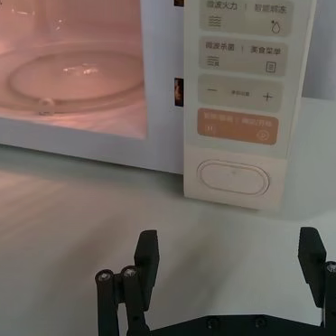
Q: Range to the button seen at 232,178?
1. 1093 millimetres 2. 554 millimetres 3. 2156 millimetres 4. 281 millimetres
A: 4.
